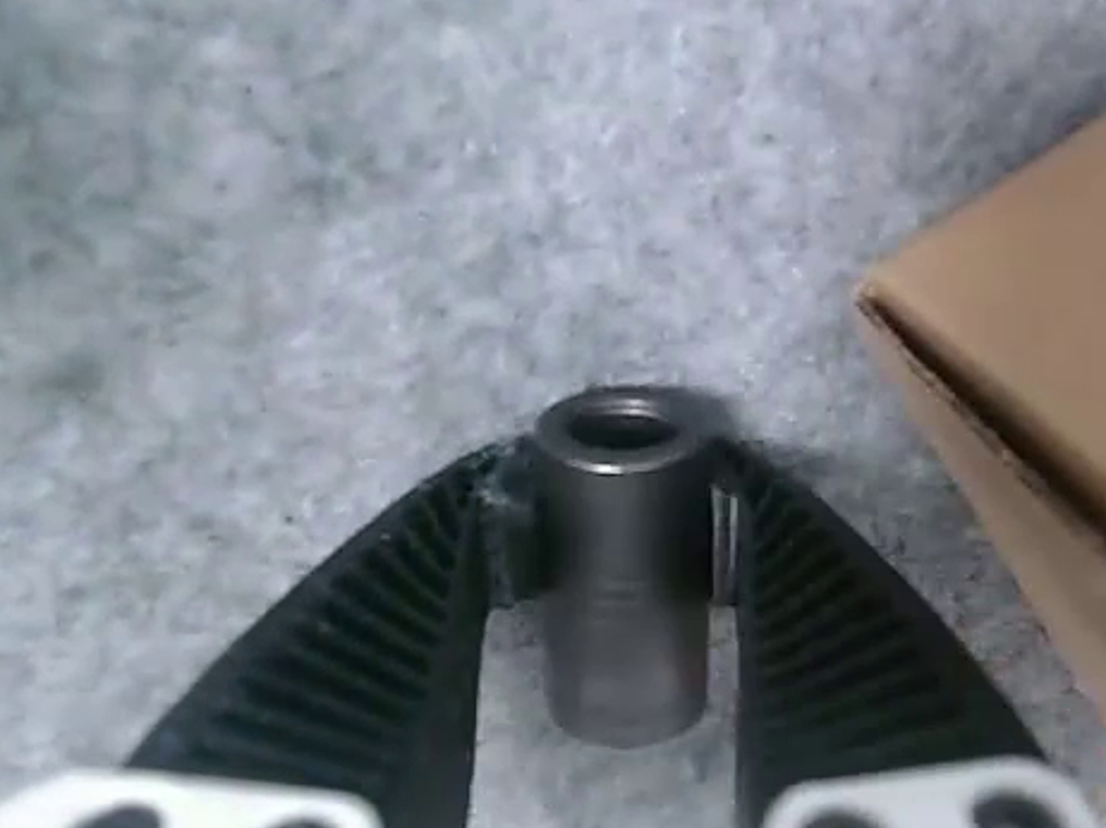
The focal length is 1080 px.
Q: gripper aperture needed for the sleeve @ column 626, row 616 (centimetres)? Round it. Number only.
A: 2
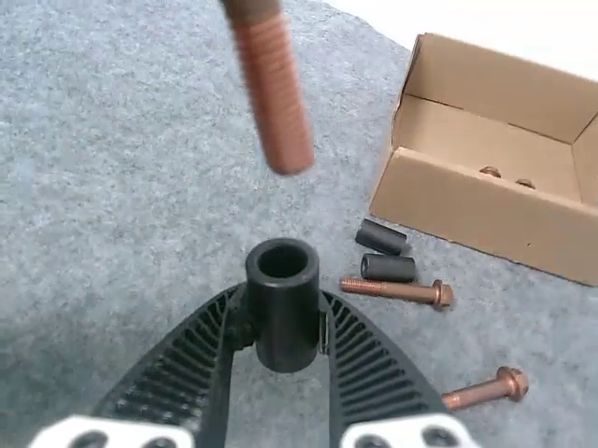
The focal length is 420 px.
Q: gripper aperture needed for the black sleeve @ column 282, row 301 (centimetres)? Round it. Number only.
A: 2
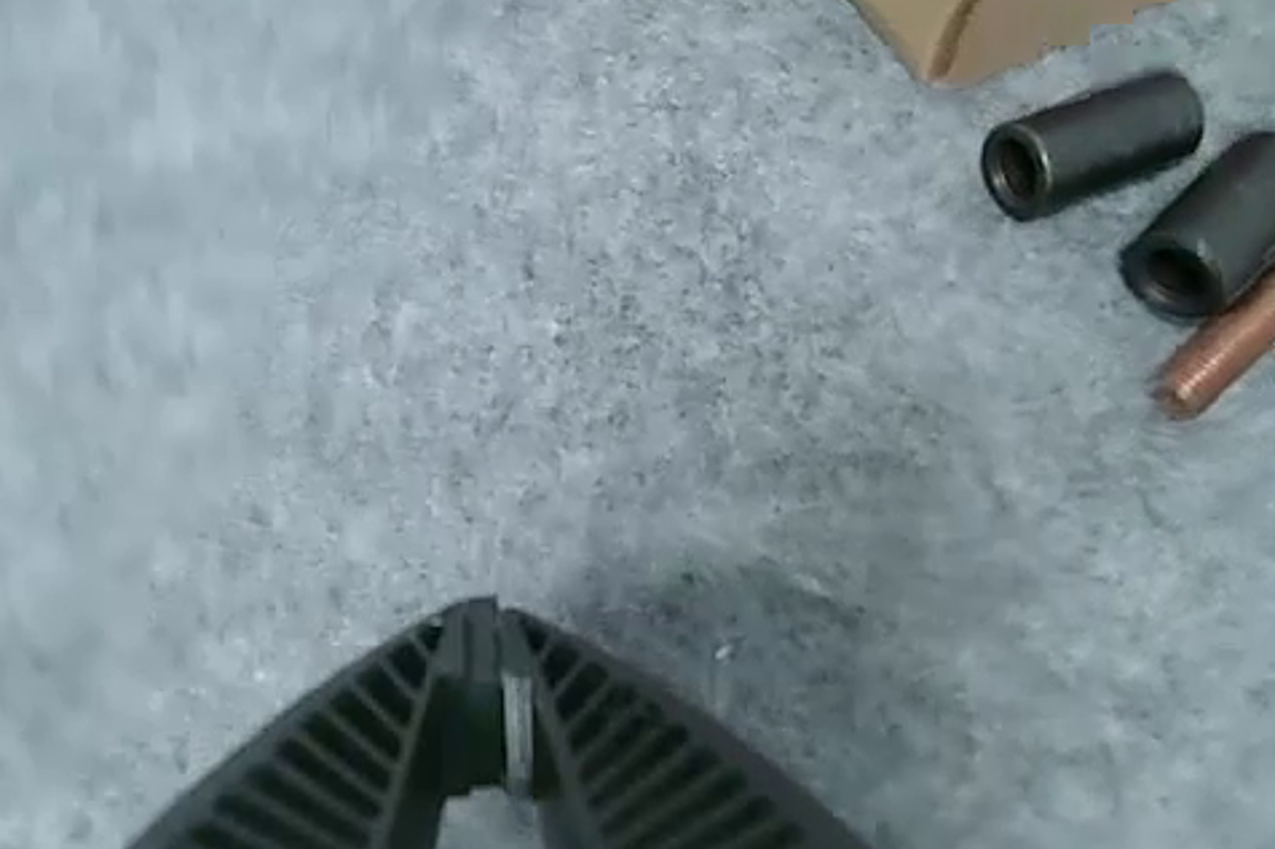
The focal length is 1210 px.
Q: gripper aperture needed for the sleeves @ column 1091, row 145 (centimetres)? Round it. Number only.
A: 2
